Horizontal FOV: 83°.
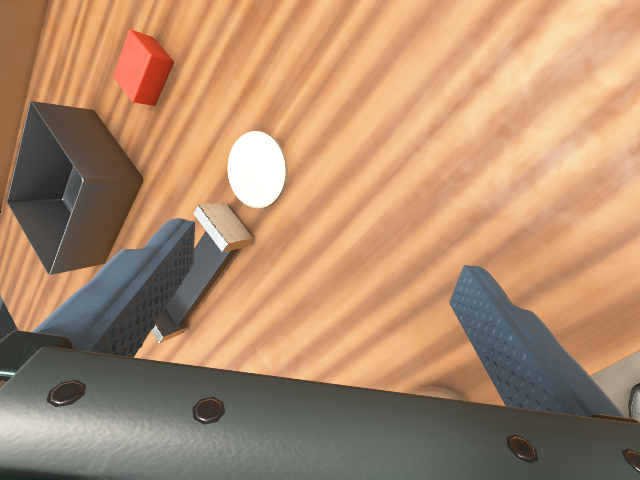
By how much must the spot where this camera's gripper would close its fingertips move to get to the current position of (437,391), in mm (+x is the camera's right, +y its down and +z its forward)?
(135, 169, 279)

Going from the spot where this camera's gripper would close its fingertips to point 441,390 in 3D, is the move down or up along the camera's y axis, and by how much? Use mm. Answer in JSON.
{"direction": "down", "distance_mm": 169}

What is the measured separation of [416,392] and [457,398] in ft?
0.15

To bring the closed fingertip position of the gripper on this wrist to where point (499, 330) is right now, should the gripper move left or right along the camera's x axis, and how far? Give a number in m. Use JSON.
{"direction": "right", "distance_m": 0.055}

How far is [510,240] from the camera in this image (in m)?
0.38

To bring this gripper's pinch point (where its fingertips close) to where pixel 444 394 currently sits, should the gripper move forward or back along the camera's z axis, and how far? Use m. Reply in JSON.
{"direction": "forward", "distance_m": 0.273}

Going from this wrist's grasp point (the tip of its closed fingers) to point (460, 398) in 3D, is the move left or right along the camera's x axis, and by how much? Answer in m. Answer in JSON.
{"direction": "right", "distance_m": 0.160}

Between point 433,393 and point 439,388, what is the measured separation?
0.01 metres

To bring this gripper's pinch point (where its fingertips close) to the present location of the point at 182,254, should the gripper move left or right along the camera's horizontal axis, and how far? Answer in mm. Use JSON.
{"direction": "left", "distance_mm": 54}

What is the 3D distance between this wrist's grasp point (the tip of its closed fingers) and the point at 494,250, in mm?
300

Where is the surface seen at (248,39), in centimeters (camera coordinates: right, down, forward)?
(-10.1, -28.5, 51.7)

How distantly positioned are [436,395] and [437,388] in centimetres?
1.6

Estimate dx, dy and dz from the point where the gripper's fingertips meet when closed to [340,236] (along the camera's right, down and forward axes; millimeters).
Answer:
(24, -15, 335)

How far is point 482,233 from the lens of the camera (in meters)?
0.39

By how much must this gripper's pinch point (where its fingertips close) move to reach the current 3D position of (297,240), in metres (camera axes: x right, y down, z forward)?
(-0.036, -0.009, 0.373)

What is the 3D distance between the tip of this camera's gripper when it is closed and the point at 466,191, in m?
0.30

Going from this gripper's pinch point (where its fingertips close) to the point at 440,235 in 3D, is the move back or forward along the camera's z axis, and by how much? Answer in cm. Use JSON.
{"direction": "forward", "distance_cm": 26.5}

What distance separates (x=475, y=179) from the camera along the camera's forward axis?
0.39 m

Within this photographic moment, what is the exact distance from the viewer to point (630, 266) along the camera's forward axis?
33.2 cm

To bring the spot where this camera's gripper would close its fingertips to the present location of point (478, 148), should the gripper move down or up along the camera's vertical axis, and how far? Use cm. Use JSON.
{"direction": "up", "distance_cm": 10.6}
